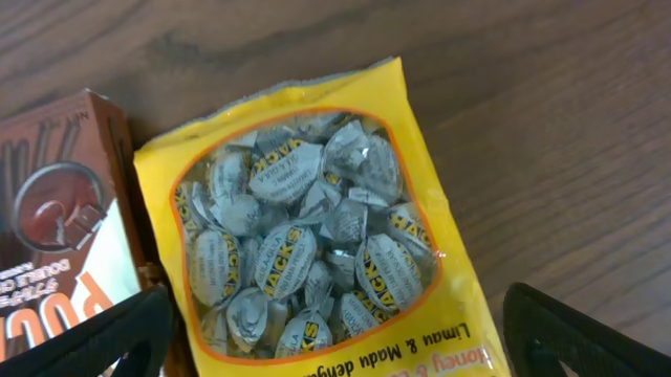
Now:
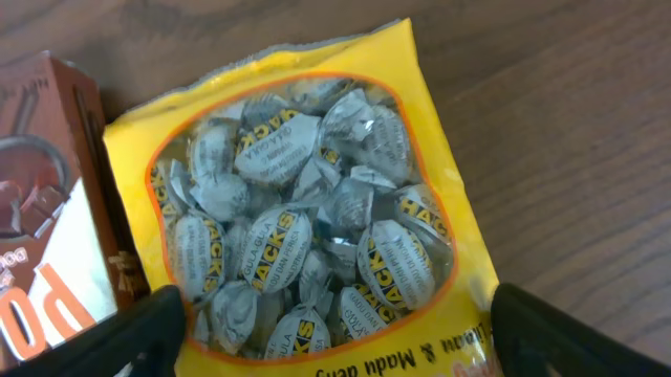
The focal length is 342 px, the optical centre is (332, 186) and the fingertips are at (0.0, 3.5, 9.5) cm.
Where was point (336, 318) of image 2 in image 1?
[337, 320]
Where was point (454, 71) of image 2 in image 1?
[440, 101]
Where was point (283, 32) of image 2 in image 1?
[290, 68]
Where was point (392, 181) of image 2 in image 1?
[385, 200]
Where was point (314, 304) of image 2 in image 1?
[317, 308]
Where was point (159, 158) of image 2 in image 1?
[183, 180]
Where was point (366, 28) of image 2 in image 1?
[364, 63]
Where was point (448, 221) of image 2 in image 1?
[432, 234]
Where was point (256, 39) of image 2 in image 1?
[266, 73]
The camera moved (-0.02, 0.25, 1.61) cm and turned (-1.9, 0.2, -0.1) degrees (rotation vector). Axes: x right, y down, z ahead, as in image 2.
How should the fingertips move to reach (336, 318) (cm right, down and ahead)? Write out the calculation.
In image 1: (337, 320)
Lens distortion: small, but there's too little parallax to triangulate reliably
Depth: about 9.2 cm
Right of the camera = (x - centre x) * depth / focal length = (336 - 332) * 9.2 / 342 = 0.1 cm
Down from the camera = (y - centre y) * depth / focal length = (318 - 186) * 9.2 / 342 = 3.6 cm
Offset = (right, down, depth) - fingertips = (0.1, 3.6, 9.2) - (0.0, 3.5, 9.5) = (0.1, 0.1, -0.3) cm
Would closing now pinch that exact spot? yes
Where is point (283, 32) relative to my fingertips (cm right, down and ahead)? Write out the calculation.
In image 1: (290, 68)
Lens distortion: small
With the camera's turn undone = (290, 68) rotated by (1.9, -0.2, 0.1) degrees = (288, 55)
Parallax in y = 55 - 32 = 23 px
Pixels from centre = 55 - 186 = -131 px
Depth = (focal length * move down - pixels from centre * move ahead) / parallax = (342 * 0.25 - (-131) * 1.61) / 23 = (85.5 - (-210.91)) / 23 = 296.41 / 23 = 12.9 cm
Right of the camera = (x - centre x) * depth / focal length = (283 - 332) * 12.9 / 342 = -1.8 cm
Down from the camera = (y - centre y) * depth / focal length = (32 - 186) * 12.9 / 342 = -5.8 cm
Offset = (right, down, depth) - fingertips = (-1.8, -5.8, 12.9) - (0.0, 3.5, 9.5) = (-1.8, -9.3, 3.4) cm
Would closing now pinch that exact spot? no
